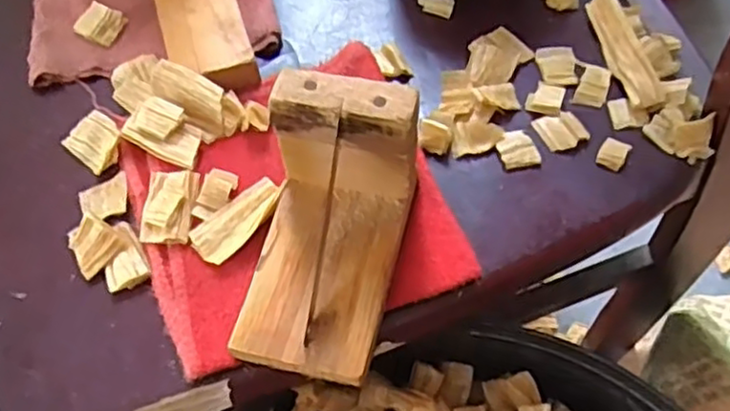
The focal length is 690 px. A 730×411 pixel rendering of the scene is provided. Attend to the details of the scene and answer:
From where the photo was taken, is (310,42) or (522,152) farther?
(310,42)

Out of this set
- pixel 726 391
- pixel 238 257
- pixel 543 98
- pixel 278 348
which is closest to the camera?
pixel 278 348

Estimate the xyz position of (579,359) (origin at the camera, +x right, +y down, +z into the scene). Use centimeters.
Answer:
(11.0, 7.9, 35.5)

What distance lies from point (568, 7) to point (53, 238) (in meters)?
0.314

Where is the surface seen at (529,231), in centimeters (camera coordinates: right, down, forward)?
(8.2, 1.3, 34.5)

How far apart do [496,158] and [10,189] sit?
0.857 ft

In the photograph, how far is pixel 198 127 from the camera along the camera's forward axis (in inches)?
14.48

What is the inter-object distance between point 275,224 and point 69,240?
0.107 meters

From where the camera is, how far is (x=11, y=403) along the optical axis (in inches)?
12.31

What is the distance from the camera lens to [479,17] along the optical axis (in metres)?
0.415

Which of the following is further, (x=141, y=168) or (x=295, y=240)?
(x=141, y=168)

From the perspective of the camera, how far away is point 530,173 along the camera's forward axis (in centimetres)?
36.0

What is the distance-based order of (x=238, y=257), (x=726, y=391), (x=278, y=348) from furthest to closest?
(x=726, y=391), (x=238, y=257), (x=278, y=348)

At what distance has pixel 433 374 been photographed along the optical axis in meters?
0.385

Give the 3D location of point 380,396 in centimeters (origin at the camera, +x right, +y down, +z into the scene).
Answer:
(0.9, 10.5, 38.1)

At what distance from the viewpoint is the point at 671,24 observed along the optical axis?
42.3 centimetres

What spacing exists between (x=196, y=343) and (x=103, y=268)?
6.4 centimetres

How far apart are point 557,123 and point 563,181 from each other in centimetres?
3.2

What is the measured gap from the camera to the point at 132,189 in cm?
35.8

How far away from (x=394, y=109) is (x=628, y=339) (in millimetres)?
474

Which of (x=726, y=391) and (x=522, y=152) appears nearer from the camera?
(x=522, y=152)

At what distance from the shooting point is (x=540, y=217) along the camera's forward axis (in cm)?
34.9

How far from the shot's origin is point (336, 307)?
30.7 cm
